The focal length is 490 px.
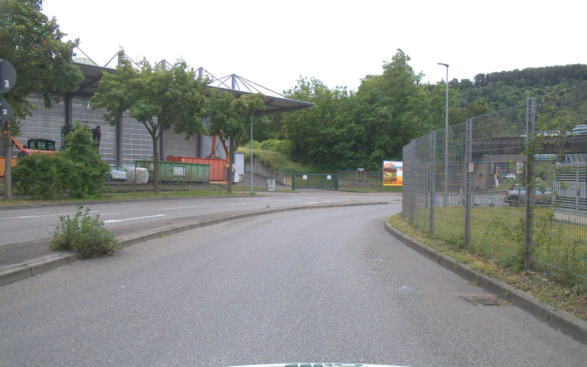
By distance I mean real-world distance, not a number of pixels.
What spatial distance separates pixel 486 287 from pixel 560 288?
119 centimetres

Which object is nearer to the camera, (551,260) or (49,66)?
(551,260)

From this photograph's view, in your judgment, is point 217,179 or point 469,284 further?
point 217,179

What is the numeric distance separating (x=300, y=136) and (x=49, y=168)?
4652cm

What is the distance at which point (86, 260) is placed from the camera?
8743 mm

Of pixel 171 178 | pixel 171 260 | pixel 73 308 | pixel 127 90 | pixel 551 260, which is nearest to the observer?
pixel 73 308

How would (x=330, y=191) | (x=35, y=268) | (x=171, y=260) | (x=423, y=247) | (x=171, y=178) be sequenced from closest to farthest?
(x=35, y=268) < (x=171, y=260) < (x=423, y=247) < (x=171, y=178) < (x=330, y=191)

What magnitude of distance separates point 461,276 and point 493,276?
31.2 inches

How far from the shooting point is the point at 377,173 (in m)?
61.4

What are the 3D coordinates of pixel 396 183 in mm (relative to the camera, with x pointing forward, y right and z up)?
(54860, 10944, -310)

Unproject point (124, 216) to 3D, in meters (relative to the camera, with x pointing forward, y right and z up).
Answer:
(18.39, -6.49, -1.30)

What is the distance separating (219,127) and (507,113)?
110 ft

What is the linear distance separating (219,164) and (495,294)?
164ft

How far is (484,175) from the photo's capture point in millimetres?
9075

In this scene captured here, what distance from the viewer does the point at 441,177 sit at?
1158 cm

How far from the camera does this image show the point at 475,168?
31.1 ft

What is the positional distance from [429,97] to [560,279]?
5781cm

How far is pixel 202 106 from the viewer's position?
3390 centimetres

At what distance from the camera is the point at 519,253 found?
8698 millimetres

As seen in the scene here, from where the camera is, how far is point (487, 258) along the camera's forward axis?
8.62 meters

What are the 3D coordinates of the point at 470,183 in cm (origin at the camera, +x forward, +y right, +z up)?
(973, 340, -7)

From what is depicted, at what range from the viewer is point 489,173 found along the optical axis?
883 cm
